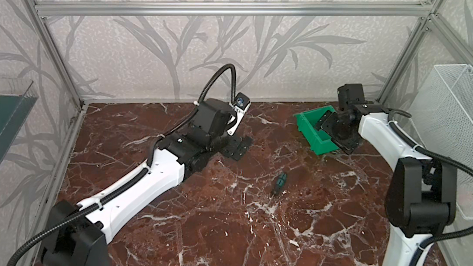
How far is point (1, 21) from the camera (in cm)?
84.9
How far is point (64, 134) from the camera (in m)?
1.196
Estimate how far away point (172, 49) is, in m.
1.105
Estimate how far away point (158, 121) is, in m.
1.178
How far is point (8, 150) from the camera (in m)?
0.691
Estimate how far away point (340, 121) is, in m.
0.852
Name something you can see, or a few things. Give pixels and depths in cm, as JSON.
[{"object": "green black screwdriver", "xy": [282, 179], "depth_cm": 99.7}]
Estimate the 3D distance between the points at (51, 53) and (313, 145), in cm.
92.1
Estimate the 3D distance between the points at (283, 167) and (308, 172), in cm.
8.0
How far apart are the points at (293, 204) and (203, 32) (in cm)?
62.1
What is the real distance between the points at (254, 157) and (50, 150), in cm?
69.4
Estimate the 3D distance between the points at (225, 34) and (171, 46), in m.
0.189
